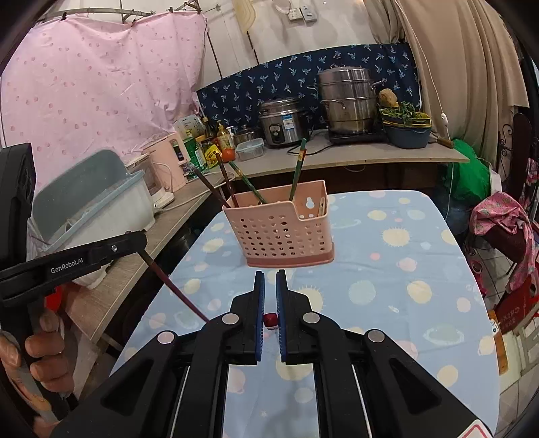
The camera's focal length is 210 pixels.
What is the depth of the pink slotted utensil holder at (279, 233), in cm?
39.6
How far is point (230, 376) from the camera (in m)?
0.249
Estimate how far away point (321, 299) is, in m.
0.326
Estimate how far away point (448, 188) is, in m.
0.727
